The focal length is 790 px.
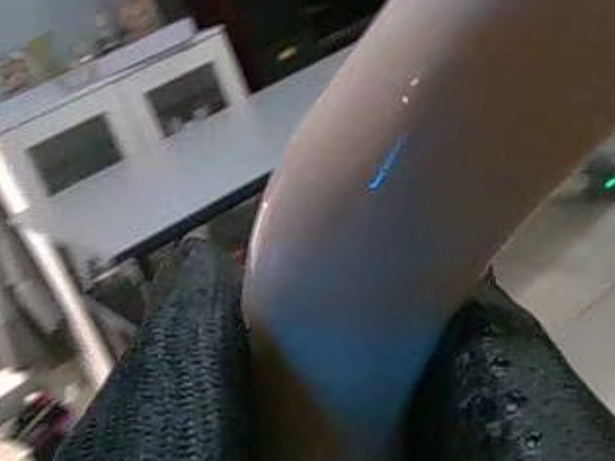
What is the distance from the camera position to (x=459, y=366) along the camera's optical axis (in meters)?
0.072

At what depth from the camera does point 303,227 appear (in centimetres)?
7.3

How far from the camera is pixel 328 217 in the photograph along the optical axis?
7.1 centimetres

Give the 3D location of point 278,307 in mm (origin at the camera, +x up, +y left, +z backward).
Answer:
(-7, 3, -75)

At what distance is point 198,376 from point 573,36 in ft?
0.136

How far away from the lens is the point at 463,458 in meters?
0.067

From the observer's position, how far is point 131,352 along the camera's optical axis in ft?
0.237

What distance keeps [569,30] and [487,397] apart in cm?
3.1

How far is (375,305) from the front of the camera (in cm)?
7.2

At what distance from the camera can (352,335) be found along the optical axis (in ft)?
0.242

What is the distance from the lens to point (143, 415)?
2.46 inches

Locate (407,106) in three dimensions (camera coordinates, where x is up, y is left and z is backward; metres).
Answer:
(0.010, -0.008, -0.067)

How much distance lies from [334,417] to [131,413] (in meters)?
0.022

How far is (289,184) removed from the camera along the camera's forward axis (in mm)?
75

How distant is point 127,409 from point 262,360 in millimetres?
17

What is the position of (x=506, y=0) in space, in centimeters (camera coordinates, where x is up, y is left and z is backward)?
(1.8, -1.6, -6.4)
